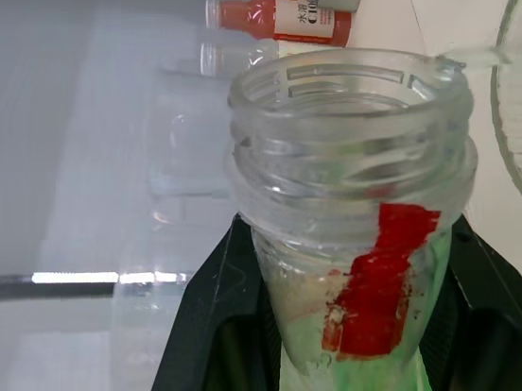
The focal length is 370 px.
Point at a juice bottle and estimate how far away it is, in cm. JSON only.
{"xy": [280, 18], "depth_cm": 48.7}
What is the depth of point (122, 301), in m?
0.340
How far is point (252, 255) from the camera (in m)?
0.066
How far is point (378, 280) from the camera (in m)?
0.056
